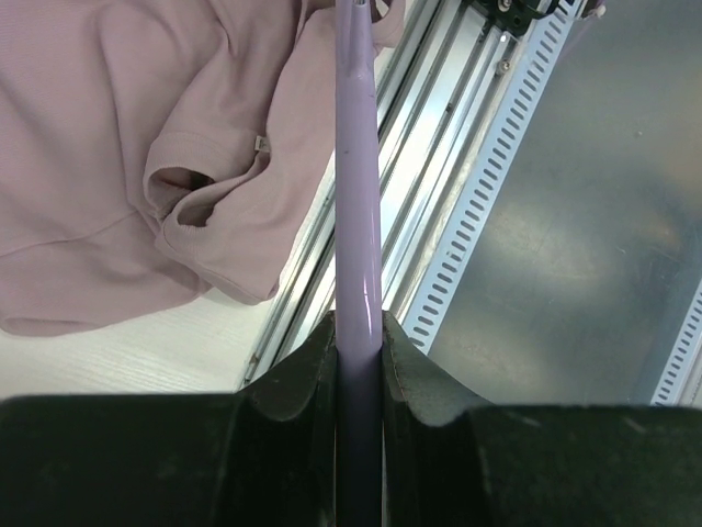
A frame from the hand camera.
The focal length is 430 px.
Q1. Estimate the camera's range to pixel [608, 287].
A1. 19.4 inches.

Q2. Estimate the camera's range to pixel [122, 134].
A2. 10.9 inches.

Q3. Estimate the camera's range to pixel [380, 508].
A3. 4.0 inches.

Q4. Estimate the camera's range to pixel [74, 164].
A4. 10.9 inches.

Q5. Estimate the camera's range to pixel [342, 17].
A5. 5.1 inches.

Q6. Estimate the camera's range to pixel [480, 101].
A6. 15.8 inches.

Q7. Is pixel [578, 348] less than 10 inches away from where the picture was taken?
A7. no

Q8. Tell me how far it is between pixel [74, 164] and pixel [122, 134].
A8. Somewhere around 1.5 inches.

